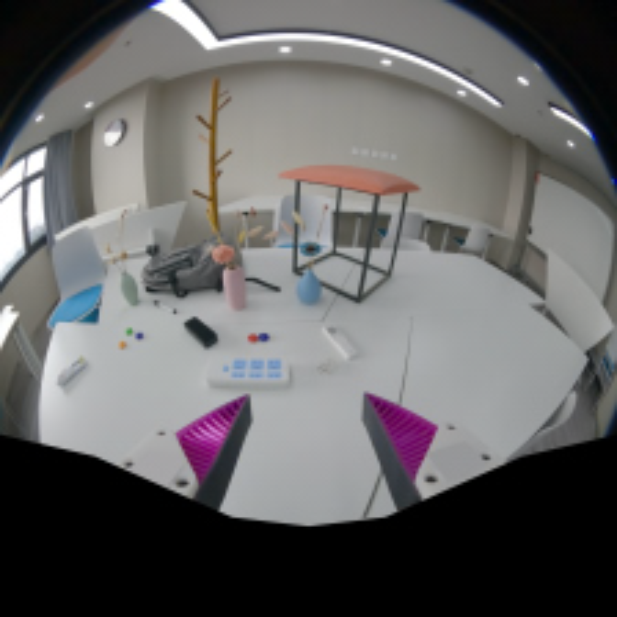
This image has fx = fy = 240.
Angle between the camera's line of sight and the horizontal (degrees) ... 36
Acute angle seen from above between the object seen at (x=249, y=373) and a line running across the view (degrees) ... 5
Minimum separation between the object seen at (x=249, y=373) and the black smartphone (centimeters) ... 9.1
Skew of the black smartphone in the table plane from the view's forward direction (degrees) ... 56
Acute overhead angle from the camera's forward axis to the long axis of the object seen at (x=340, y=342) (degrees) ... 30
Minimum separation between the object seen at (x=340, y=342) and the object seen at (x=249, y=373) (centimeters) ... 16.6
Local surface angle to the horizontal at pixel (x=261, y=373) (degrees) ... 1
